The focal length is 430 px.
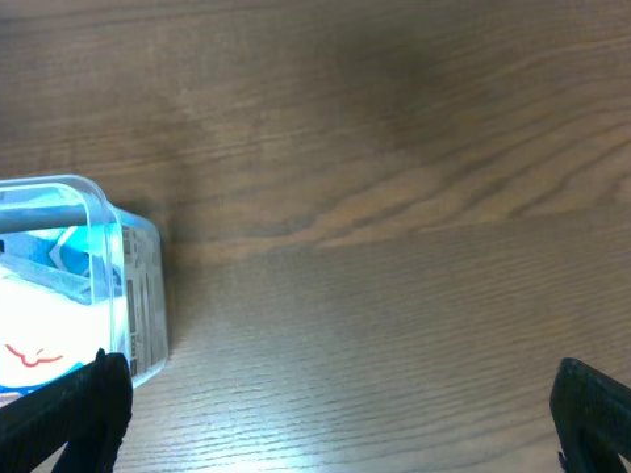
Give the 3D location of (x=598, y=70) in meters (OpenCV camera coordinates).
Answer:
(0.214, -0.125, 0.306)

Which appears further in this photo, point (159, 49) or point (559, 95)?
point (159, 49)

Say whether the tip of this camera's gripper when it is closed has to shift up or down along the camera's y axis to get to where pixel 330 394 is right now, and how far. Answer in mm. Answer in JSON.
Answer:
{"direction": "down", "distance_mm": 77}

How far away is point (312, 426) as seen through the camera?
0.300 metres

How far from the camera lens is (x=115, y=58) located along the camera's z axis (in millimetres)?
331

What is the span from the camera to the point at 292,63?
0.322 metres

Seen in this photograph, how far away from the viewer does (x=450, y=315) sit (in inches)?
11.79

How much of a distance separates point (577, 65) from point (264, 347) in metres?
0.313

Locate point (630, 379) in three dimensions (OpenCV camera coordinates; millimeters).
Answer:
(224, 101, 287)

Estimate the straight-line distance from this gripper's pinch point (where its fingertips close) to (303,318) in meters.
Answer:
0.213

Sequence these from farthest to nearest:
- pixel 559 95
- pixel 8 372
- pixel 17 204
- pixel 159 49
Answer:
pixel 159 49 → pixel 559 95 → pixel 8 372 → pixel 17 204

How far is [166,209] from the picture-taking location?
319 mm

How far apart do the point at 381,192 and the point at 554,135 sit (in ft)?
0.443

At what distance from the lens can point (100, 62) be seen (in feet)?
1.089

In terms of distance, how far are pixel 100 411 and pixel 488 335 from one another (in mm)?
270

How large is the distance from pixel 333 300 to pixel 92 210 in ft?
0.530

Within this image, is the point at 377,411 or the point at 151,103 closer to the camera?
the point at 377,411

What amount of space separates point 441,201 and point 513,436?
0.569ft

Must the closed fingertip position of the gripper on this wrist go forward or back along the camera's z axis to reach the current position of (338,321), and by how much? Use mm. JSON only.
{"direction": "forward", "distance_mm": 210}

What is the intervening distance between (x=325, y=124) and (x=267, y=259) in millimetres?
109

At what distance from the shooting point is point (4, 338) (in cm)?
26.2

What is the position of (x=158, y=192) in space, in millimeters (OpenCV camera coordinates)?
(-115, -32, 320)

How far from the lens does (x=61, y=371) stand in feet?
0.933

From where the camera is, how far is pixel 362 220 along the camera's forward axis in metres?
0.309

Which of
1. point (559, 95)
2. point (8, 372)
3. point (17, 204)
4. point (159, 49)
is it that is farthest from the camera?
point (159, 49)

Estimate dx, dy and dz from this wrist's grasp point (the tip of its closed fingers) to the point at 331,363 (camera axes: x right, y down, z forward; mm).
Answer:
(7, 55, 207)
